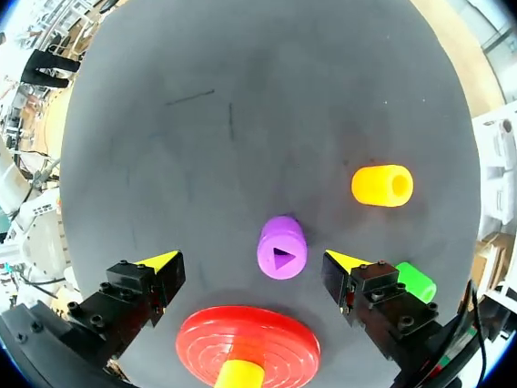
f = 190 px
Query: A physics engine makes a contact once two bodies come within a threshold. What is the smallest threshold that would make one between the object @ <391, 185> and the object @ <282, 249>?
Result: Approx. 0.052 meters
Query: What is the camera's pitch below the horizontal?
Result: Approx. 82 deg
